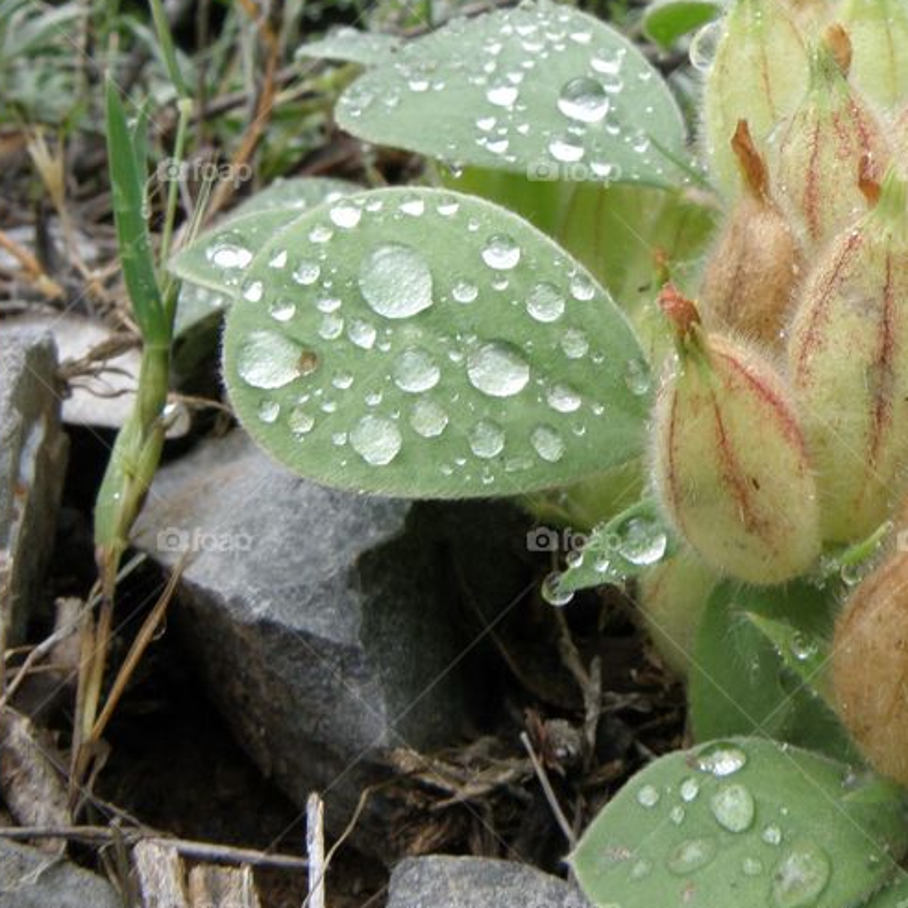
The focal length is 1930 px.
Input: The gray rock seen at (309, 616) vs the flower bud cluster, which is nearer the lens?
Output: The flower bud cluster.
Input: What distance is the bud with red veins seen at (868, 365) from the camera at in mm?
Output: 139 mm.
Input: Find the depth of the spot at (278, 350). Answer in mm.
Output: 147 mm.
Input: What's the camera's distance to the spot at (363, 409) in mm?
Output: 146 mm.
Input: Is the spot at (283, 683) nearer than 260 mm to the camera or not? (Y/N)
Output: Y.
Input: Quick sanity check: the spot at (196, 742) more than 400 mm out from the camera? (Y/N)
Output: N.
